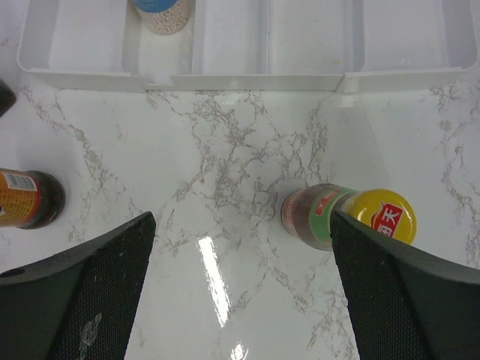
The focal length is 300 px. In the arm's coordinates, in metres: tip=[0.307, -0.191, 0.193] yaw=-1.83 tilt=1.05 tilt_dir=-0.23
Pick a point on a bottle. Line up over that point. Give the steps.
Bottle: at (32, 195)
Spot straight below the gripper: (253, 225)
Error right in the image: about -0.220 m
Error up in the image: about 0.031 m
Image right, in the arm's axes = (cos(yaw), sin(yaw)) = (cos(-1.83), sin(-1.83)) = (-0.256, -0.967)
Image up, in the arm's axes = (-sin(yaw), cos(yaw)) = (0.967, -0.256)
Move = error right * image right + error up * image up = -0.220 * (-0.256, -0.967) + 0.031 * (0.967, -0.256) = (0.086, 0.205) m
Goal = tip + move = (0.307, -0.191) + (0.086, 0.205) = (0.393, 0.014) m
Length of the move = sqrt(0.086^2 + 0.205^2) = 0.222 m
Lined up to begin with (within 0.02 m)? 0.222 >= 0.02, so no
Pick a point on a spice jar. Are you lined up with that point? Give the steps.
Spice jar: at (163, 16)
Spot straight below the gripper: (253, 225)
Error right in the image: about -0.095 m
Error up in the image: about 0.231 m
Image right, in the arm's axes = (cos(yaw), sin(yaw)) = (cos(-1.83), sin(-1.83)) = (-0.256, -0.967)
Image up, in the arm's axes = (-sin(yaw), cos(yaw)) = (0.967, -0.256)
Move = error right * image right + error up * image up = -0.095 * (-0.256, -0.967) + 0.231 * (0.967, -0.256) = (0.248, 0.033) m
Goal = tip + move = (0.307, -0.191) + (0.248, 0.033) = (0.555, -0.158) m
Length of the move = sqrt(0.248^2 + 0.033^2) = 0.250 m
Lined up (within 0.02 m)? 0.250 >= 0.02, so no
